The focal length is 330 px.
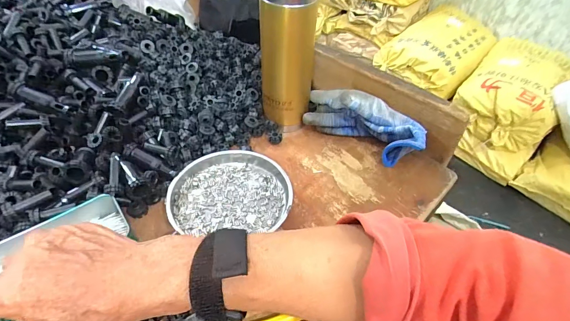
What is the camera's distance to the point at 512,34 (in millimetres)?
1524

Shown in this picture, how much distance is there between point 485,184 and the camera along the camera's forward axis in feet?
4.503

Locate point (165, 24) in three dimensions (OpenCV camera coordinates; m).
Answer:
(-0.185, -0.212, 0.529)

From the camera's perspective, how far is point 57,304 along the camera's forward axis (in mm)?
201

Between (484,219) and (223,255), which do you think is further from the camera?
(484,219)

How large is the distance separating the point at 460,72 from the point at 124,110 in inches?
55.81

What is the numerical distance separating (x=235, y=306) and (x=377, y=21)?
5.972ft

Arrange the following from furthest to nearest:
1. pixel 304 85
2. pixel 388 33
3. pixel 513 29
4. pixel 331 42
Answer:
pixel 331 42
pixel 388 33
pixel 513 29
pixel 304 85

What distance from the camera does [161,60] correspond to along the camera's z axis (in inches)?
18.86

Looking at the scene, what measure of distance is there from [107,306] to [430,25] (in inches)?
68.02

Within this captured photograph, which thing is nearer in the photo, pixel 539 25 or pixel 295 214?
pixel 295 214

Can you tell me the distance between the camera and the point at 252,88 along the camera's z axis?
475 mm

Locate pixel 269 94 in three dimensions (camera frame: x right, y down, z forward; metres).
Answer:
(-0.020, -0.085, 0.429)

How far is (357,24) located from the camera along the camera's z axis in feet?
6.033

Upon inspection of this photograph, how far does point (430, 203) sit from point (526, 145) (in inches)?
45.75

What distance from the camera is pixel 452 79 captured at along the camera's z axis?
138.7cm

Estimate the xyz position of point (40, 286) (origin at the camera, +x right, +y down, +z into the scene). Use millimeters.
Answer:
(-145, 75, 202)

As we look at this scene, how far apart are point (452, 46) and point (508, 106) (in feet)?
1.349

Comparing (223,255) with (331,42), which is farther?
(331,42)

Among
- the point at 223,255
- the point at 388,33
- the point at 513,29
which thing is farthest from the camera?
the point at 388,33

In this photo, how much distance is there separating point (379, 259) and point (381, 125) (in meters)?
0.253

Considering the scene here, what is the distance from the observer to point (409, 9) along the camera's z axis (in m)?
1.690

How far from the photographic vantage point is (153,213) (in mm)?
365
